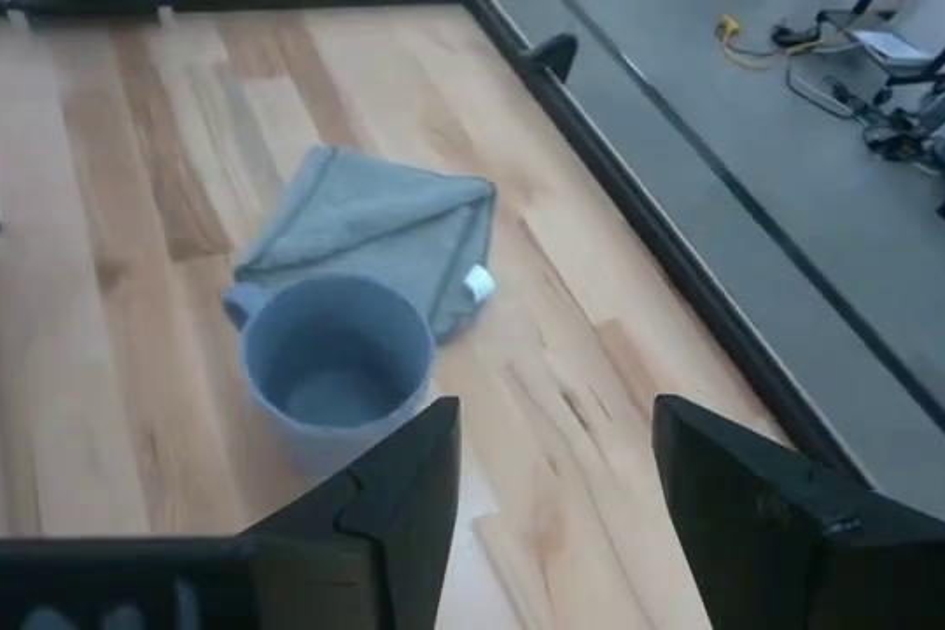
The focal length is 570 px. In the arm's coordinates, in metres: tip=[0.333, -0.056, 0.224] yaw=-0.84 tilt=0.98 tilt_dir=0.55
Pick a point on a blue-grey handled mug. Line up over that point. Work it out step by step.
Blue-grey handled mug: pixel (335, 333)
Going straight down, the gripper lands at: (405, 597)
Offset right in the picture ≈ -0.058 m
Offset up in the picture ≈ 0.126 m
Picture right, in the arm's axes = (cos(yaw), sin(yaw)) = (cos(-0.84), sin(-0.84)) = (0.667, -0.745)
Picture up, in the arm's axes = (-sin(yaw), cos(yaw)) = (0.745, 0.667)
Move = offset right × picture right + offset up × picture up = -0.058 × (0.667, -0.745) + 0.126 × (0.745, 0.667) = (0.055, 0.127) m
New position = tip + move = (0.333, -0.056) + (0.055, 0.127) = (0.388, 0.071) m
Length of the move = √(0.055² + 0.127²) = 0.138 m
Lined up to begin with (within 0.02 m)? 0.138 ≥ 0.02, so no
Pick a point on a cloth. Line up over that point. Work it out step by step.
Cloth: pixel (378, 219)
Going straight down, the gripper lands at: (405, 597)
Offset right in the picture ≈ -0.046 m
Offset up in the picture ≈ 0.245 m
Picture right, in the arm's axes = (cos(yaw), sin(yaw)) = (cos(-0.84), sin(-0.84)) = (0.667, -0.745)
Picture up, in the arm's axes = (-sin(yaw), cos(yaw)) = (0.745, 0.667)
Move = offset right × picture right + offset up × picture up = -0.046 × (0.667, -0.745) + 0.245 × (0.745, 0.667) = (0.152, 0.198) m
New position = tip + move = (0.333, -0.056) + (0.152, 0.198) = (0.485, 0.142) m
Length of the move = √(0.152² + 0.198²) = 0.250 m
Lined up to begin with (within 0.02 m)? 0.250 ≥ 0.02, so no
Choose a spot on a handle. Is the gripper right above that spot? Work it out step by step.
Handle: pixel (245, 296)
Going straight down, the gripper lands at: (405, 597)
Offset right in the picture ≈ -0.122 m
Offset up in the picture ≈ 0.171 m
Picture right, in the arm's axes = (cos(yaw), sin(yaw)) = (cos(-0.84), sin(-0.84)) = (0.667, -0.745)
Picture up, in the arm's axes = (-sin(yaw), cos(yaw)) = (0.745, 0.667)
Move = offset right × picture right + offset up × picture up = -0.122 × (0.667, -0.745) + 0.171 × (0.745, 0.667) = (0.046, 0.205) m
New position = tip + move = (0.333, -0.056) + (0.046, 0.205) = (0.379, 0.149) m
Length of the move = √(0.046² + 0.205²) = 0.210 m
Lined up (within 0.02 m)? 0.210 ≥ 0.02, so no
